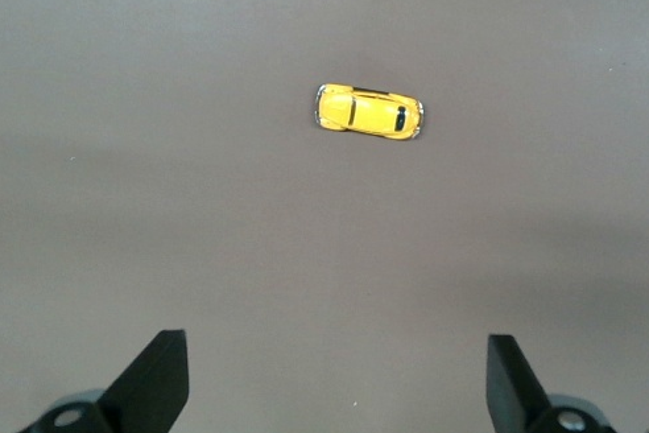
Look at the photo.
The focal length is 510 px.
* **Wrist-cam up/down from the tool axis toward the yellow beetle car:** Up
* **lateral gap from the gripper to the yellow beetle car:** Right: 2.1 centimetres
* **forward gap from the fingertips along the approach axis to the yellow beetle car:** 36.5 centimetres
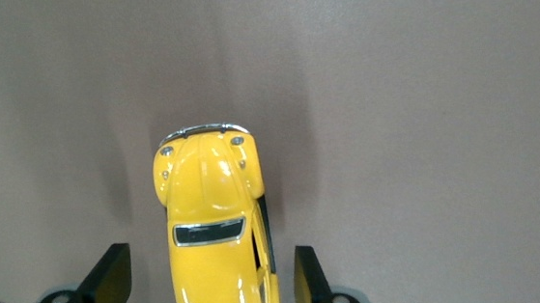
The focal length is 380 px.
* **Wrist-cam up/down from the tool axis toward the yellow beetle car:** Up
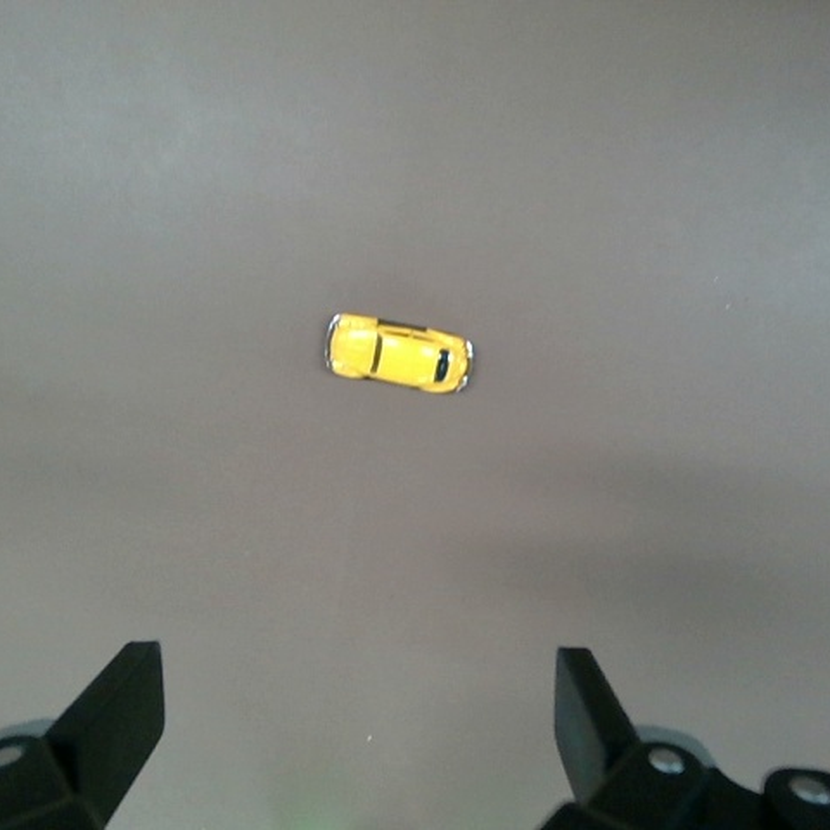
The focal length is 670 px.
* **Wrist-cam up/down from the tool axis toward the yellow beetle car:** Up
